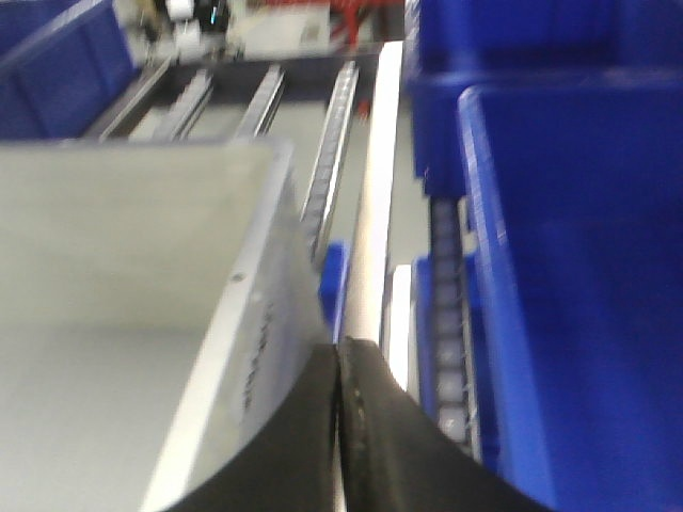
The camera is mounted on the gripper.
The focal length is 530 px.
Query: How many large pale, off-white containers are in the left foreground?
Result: There is one large pale container in the left foreground.
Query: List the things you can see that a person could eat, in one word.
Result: None
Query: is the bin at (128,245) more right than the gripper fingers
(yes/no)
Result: No.
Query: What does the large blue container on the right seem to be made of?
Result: Probably plastic
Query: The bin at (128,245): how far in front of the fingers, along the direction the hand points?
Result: Approx. 323 mm.
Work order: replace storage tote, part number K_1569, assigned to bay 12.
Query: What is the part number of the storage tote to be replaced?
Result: K_1569
